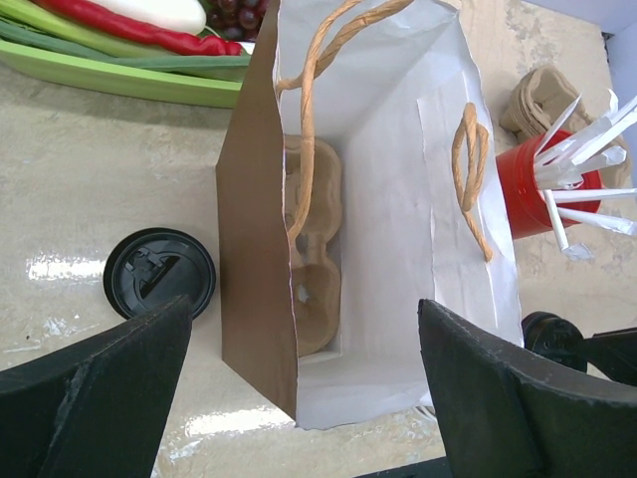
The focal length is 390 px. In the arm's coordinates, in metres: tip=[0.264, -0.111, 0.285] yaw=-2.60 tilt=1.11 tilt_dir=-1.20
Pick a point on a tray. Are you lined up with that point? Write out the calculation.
Tray: pixel (45, 65)
Where the gripper would land, going straight down: (276, 312)
Gap right in the image ≈ -0.170 m
Gap up in the image ≈ 0.211 m
Image right, in the arm's axes = (cos(yaw), sin(yaw)) = (cos(-2.60), sin(-2.60)) = (-0.857, -0.516)
Image up, in the arm's axes = (-sin(yaw), cos(yaw)) = (0.516, -0.857)
Move = gap right · image right + gap up · image up = -0.170 · (-0.857, -0.516) + 0.211 · (0.516, -0.857) = (0.255, -0.093) m
New position = tip + move = (0.264, -0.111) + (0.255, -0.093) = (0.519, -0.204) m
Length of the move = √(0.255² + (-0.093)²) = 0.271 m
Lined up (within 0.02 m)? 0.271 ≥ 0.02, so no
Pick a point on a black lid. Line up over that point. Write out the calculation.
Black lid: pixel (157, 264)
Where the gripper would land, going straight down: (276, 312)
Gap right in the image ≈ -0.067 m
Gap up in the image ≈ 0.053 m
Image right, in the arm's axes = (cos(yaw), sin(yaw)) = (cos(-2.60), sin(-2.60)) = (-0.857, -0.516)
Image up, in the arm's axes = (-sin(yaw), cos(yaw)) = (0.516, -0.857)
Move = gap right · image right + gap up · image up = -0.067 · (-0.857, -0.516) + 0.053 · (0.516, -0.857) = (0.085, -0.011) m
New position = tip + move = (0.264, -0.111) + (0.085, -0.011) = (0.349, -0.122) m
Length of the move = √(0.085² + (-0.011)²) = 0.086 m
Lined up to begin with (within 0.02 m)? 0.086 ≥ 0.02, so no
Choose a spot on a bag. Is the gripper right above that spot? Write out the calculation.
Bag: pixel (388, 97)
Where the gripper would land, going straight down: (276, 312)
Gap right in the image ≈ 0.093 m
Gap up in the image ≈ 0.168 m
Image right, in the arm's axes = (cos(yaw), sin(yaw)) = (cos(-2.60), sin(-2.60)) = (-0.857, -0.516)
Image up, in the arm's axes = (-sin(yaw), cos(yaw)) = (0.516, -0.857)
Move = gap right · image right + gap up · image up = 0.093 · (-0.857, -0.516) + 0.168 · (0.516, -0.857) = (0.007, -0.192) m
New position = tip + move = (0.264, -0.111) + (0.007, -0.192) = (0.271, -0.303) m
Length of the move = √(0.007² + (-0.192)²) = 0.192 m
Lined up (within 0.02 m)? 0.192 ≥ 0.02, so no
